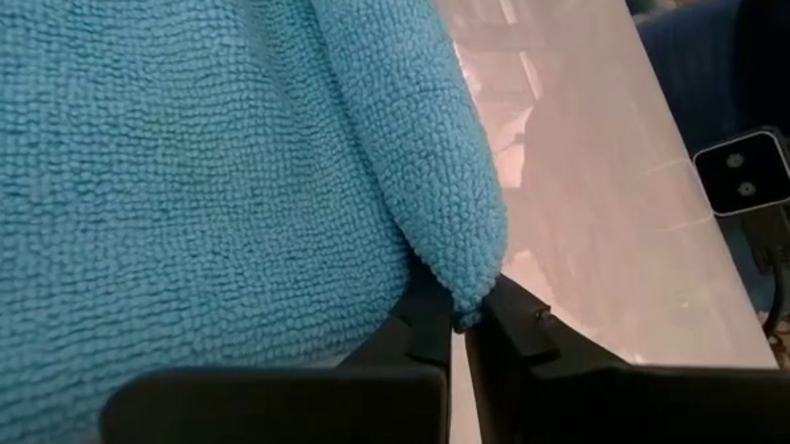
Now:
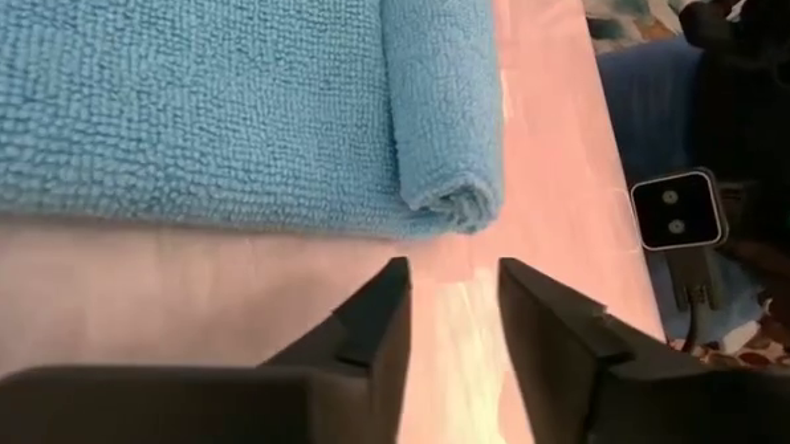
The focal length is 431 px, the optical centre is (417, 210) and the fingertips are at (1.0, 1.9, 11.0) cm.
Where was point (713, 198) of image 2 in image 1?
[783, 155]
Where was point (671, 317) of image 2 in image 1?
[752, 286]
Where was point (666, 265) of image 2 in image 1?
[740, 229]
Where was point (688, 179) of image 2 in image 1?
[753, 140]
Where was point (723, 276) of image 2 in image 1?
out of view
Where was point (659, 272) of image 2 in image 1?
[734, 237]
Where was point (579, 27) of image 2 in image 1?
[616, 5]
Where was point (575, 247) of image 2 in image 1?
[642, 225]
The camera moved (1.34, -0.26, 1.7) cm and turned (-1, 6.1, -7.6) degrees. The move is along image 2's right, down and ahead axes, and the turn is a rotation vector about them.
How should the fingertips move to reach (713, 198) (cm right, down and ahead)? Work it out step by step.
Same point in image 1: (783, 155)
Lens distortion: small
Without the rotation = (783, 155) rotated by (1, -6.1, 7.6) degrees = (715, 194)
Disparity in y = 194 - 198 = -4 px, too small to triangulate
Estimated depth ≈ 25.3 cm
Right of the camera ≈ 17.6 cm
Down from the camera ≈ -0.7 cm
Offset = (right, down, depth) - fingertips = (17.6, -0.7, 25.3) - (1.0, 1.9, 11.0) = (16.6, -2.6, 14.3) cm
Between the fingers? no
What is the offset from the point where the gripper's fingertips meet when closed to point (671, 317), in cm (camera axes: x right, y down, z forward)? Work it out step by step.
Same point in image 1: (752, 286)
Lens distortion: small, but there's too little parallax to triangulate reliably
Estimated depth ≈ 27.6 cm
Right of the camera ≈ 16.5 cm
Down from the camera ≈ 6.9 cm
Offset = (right, down, depth) - fingertips = (16.5, 6.9, 27.6) - (1.0, 1.9, 11.0) = (15.5, 5.0, 16.6) cm
Between the fingers? no
